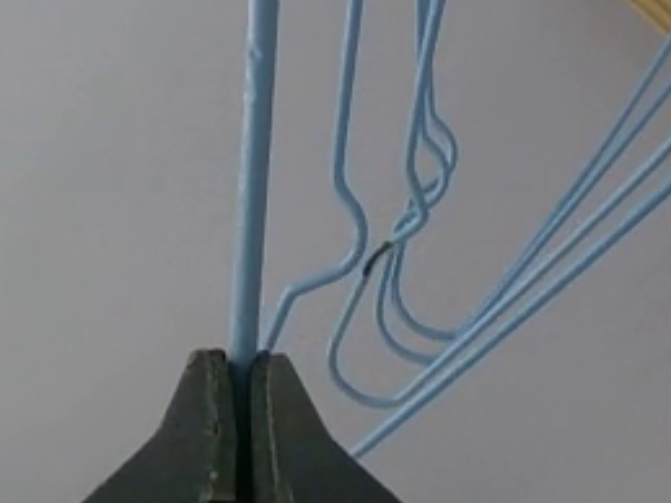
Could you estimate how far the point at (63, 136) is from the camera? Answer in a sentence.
From the lens, the point at (63, 136) is about 54.8 cm away.
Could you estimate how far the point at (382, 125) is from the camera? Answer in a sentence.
From the lens, the point at (382, 125) is about 52.6 cm away.
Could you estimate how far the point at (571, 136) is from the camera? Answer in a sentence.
From the lens, the point at (571, 136) is about 51.5 cm away.
